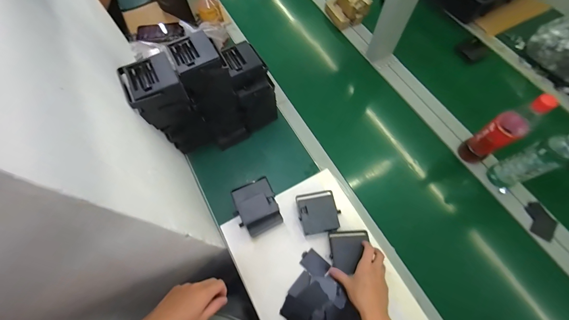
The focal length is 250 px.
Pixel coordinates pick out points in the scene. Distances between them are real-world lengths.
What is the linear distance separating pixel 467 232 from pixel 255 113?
1.415 m

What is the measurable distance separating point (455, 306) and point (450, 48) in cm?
124.2

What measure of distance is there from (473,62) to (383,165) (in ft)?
5.993

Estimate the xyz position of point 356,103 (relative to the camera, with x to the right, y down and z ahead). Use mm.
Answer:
(313, -246, 1105)

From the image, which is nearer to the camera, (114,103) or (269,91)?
(114,103)

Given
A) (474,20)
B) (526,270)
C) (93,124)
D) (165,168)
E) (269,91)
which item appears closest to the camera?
(93,124)

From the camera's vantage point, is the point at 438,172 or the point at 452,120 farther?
the point at 438,172

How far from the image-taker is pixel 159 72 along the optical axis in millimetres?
471

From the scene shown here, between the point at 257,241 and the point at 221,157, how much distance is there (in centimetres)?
25.0

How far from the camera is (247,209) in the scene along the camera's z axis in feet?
1.839

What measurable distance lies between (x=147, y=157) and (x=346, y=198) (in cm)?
45.7

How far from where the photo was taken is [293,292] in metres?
0.556

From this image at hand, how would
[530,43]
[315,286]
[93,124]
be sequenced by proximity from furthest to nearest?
[530,43] → [315,286] → [93,124]

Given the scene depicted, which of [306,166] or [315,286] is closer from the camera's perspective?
[315,286]

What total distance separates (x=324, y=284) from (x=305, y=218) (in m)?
0.146

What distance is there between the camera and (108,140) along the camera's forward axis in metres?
0.291

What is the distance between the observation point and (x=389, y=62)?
2.675 feet

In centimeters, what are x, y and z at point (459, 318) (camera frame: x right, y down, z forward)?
(84.6, 76.5, 123.1)

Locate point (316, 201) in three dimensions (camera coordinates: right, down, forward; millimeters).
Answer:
(78, 101, 620)

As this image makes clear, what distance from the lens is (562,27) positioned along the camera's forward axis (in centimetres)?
73.3

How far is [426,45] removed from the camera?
0.917m

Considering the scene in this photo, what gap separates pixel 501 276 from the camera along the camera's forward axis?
3.751ft

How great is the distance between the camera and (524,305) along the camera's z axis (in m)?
1.003
